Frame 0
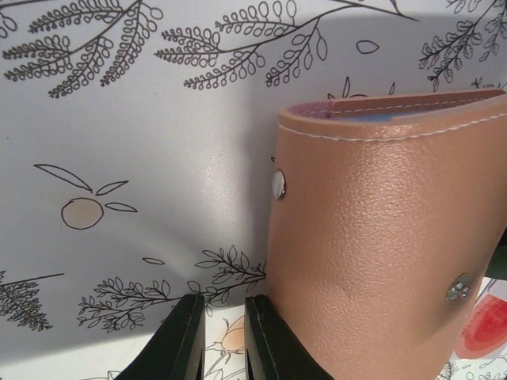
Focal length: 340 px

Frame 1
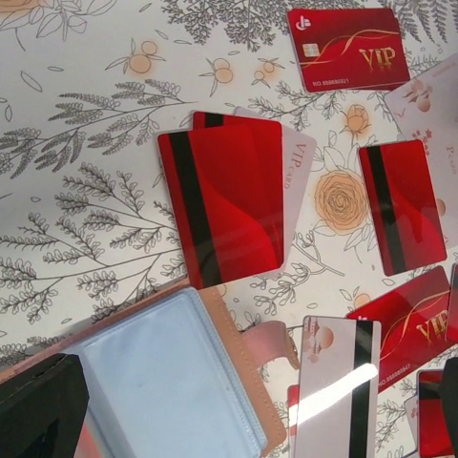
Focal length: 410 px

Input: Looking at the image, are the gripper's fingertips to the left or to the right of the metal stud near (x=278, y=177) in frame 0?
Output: Left
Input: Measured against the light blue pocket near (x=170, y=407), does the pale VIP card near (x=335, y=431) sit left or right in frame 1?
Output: Right
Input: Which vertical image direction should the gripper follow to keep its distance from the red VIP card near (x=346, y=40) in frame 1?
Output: Down
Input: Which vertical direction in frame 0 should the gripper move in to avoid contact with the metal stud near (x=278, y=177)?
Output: Down
